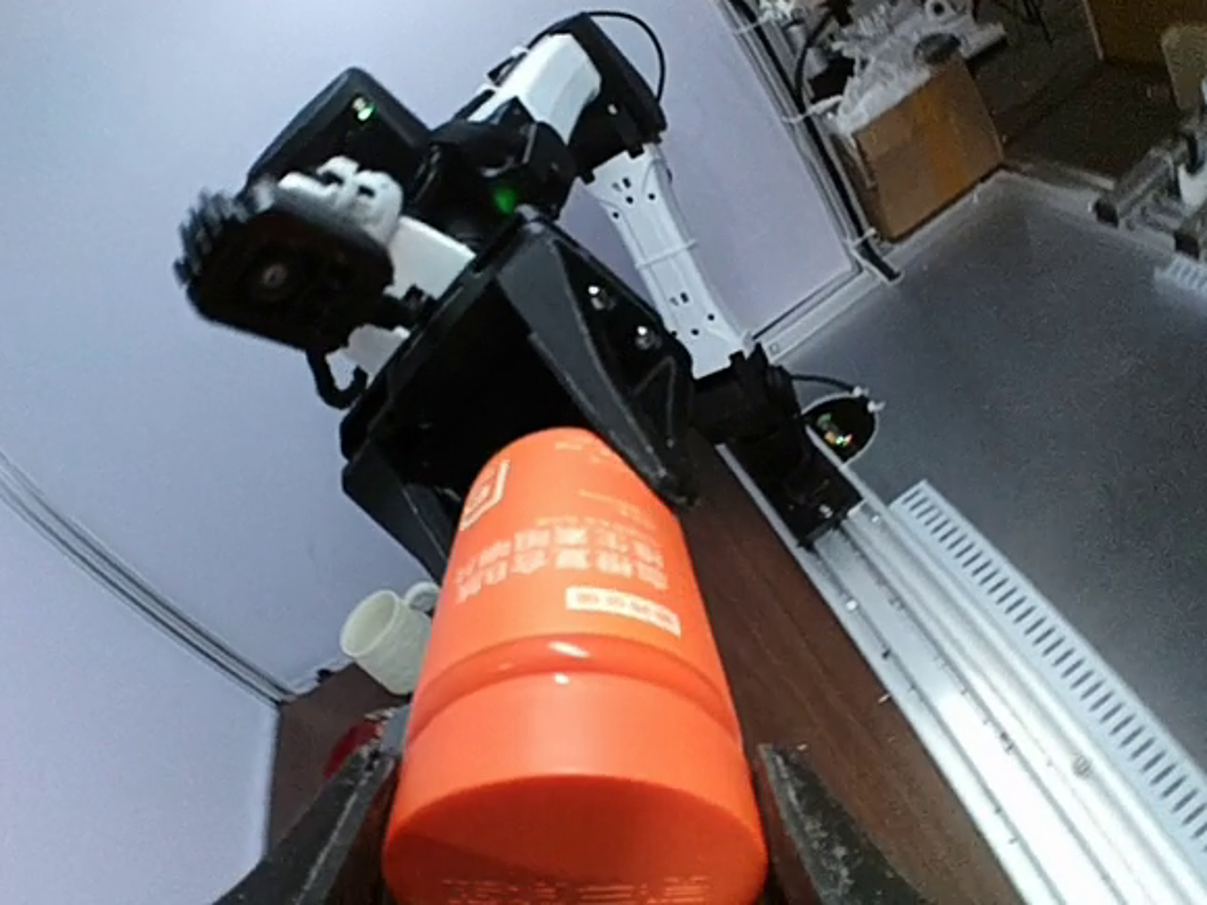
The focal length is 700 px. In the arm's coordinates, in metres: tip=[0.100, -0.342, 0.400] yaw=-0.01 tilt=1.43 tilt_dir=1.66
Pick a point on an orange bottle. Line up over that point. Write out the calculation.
Orange bottle: pixel (577, 770)
Going straight down, the gripper lands at: (574, 789)
Error right in the image ≈ 0.014 m
Error up in the image ≈ -0.011 m (measured parallel to the ground, though from here the point appears above the landing spot)
Image right, in the arm's axes = (cos(yaw), sin(yaw)) = (cos(-0.01), sin(-0.01)) = (1.000, -0.010)
Image up, in the arm's axes = (-sin(yaw), cos(yaw)) = (0.010, 1.000)
Move = error right · image right + error up · image up = 0.014 · (1.000, -0.010) + (-0.011) · (0.010, 1.000) = (0.014, -0.011) m
New position = tip + move = (0.100, -0.342) + (0.014, -0.011) = (0.114, -0.353) m
Length of the move = √(0.014² + (-0.011)²) = 0.018 m
Lined up already (within 0.02 m)? 0.018 < 0.02, so yes
